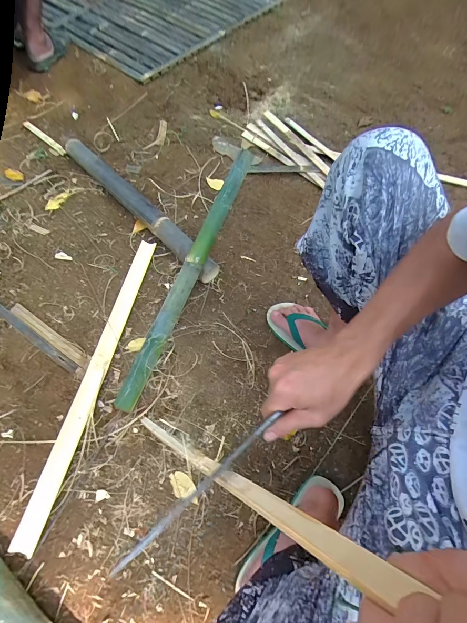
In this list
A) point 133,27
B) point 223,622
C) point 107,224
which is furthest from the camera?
point 133,27

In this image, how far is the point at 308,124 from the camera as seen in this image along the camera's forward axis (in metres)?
1.134

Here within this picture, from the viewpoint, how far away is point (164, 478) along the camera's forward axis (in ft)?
2.132

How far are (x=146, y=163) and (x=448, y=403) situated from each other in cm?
108.3

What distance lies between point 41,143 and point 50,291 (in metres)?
0.680

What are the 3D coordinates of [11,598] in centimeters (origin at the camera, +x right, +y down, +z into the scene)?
(-38.8, 50.0, 53.7)

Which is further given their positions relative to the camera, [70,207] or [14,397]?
[70,207]

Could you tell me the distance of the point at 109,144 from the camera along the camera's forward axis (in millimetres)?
1091

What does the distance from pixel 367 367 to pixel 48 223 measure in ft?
3.213

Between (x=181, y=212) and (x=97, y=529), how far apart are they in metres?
0.824

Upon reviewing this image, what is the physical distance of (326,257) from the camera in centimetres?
58.1

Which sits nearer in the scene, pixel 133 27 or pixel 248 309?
pixel 248 309

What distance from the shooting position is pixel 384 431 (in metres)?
0.435

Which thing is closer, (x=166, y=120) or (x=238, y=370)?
(x=238, y=370)

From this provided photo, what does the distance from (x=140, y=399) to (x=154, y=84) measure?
1289mm

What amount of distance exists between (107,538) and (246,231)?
0.813 meters

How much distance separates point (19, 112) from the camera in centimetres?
124.2

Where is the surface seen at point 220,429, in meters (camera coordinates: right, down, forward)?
(-0.030, 0.262, 0.686)

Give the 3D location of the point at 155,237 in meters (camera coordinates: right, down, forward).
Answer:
(-0.231, -0.220, 0.908)

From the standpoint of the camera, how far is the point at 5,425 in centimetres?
69.1

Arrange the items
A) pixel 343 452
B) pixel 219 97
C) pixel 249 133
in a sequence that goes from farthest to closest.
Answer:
pixel 219 97 > pixel 249 133 > pixel 343 452

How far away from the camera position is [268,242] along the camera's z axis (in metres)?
0.903

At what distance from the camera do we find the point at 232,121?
1.161 meters
